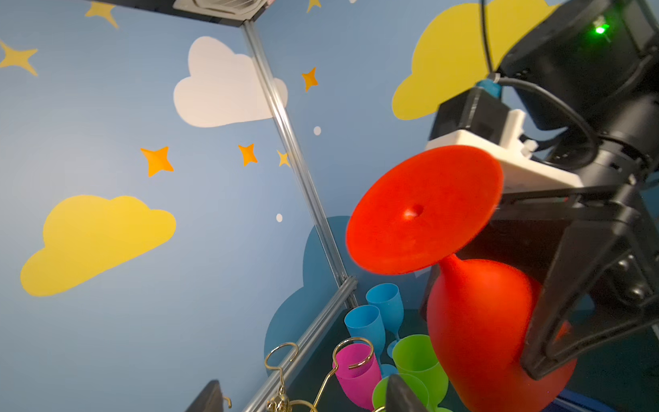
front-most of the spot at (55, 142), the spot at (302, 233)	The spot at (55, 142)
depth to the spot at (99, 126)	473 mm
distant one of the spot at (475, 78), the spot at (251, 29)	The spot at (251, 29)
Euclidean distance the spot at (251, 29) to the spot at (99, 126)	539 mm
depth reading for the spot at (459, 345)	161 mm
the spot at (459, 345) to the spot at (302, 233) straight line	747 mm
